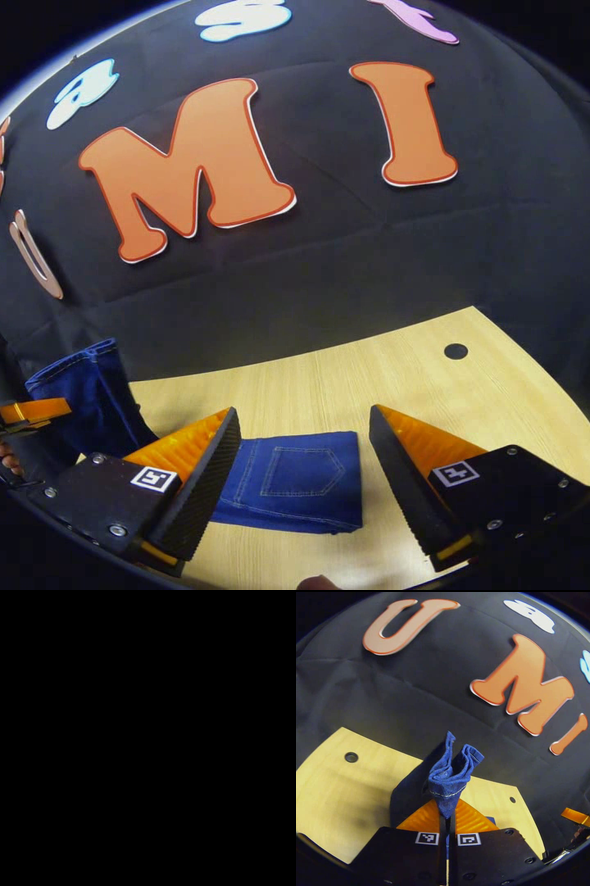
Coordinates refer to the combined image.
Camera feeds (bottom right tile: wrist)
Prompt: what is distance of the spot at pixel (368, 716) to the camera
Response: 452 millimeters

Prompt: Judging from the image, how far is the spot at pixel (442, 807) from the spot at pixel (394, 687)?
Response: 409 millimeters

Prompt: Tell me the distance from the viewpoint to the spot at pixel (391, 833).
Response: 61 millimeters

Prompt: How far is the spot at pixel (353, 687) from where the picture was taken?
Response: 362 millimeters

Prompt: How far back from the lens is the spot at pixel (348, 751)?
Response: 439 millimeters

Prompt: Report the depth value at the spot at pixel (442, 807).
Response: 99 millimeters

